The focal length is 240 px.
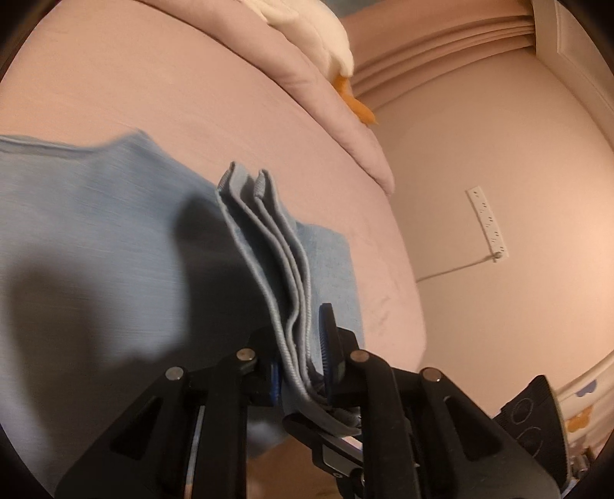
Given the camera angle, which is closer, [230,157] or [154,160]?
[154,160]

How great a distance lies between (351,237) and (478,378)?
1077 millimetres

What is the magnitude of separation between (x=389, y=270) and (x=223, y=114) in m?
0.507

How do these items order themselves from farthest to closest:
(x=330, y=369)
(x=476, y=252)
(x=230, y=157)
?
(x=476, y=252), (x=230, y=157), (x=330, y=369)

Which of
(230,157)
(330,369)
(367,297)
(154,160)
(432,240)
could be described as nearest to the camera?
(330,369)

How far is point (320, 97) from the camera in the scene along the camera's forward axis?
1.631 feet

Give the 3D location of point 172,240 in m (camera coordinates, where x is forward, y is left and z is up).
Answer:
(0.134, 0.089, 0.007)

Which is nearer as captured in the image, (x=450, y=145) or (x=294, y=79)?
(x=294, y=79)

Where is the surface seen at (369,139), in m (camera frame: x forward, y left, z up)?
(0.737, -0.214, 0.389)

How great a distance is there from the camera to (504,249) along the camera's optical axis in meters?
0.866

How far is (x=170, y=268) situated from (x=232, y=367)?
8.9 centimetres

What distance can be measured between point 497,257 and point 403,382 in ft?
3.980

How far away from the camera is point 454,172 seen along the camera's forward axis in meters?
1.091

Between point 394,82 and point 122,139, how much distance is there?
66.82 inches

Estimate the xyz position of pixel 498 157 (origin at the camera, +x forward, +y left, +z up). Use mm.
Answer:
(923, -1073, 527)

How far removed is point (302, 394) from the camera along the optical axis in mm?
84

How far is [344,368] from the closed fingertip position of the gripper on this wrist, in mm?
57

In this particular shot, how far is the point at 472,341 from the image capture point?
34.64 inches

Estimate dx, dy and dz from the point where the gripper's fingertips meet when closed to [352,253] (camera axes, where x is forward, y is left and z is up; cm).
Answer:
(28.4, -7.9, 3.0)

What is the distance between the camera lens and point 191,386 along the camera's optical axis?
6.4 centimetres

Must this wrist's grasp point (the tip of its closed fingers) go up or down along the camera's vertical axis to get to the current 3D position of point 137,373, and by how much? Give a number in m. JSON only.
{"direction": "down", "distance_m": 0.034}

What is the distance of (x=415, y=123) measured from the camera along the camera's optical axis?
126.7 centimetres

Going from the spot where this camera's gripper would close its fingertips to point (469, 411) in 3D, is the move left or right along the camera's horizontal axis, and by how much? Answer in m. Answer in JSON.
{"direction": "right", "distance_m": 0.048}

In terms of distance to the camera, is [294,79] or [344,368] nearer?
[344,368]

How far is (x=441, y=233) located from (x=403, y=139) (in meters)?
0.668

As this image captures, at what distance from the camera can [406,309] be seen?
60.1 centimetres

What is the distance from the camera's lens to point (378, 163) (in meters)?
0.776
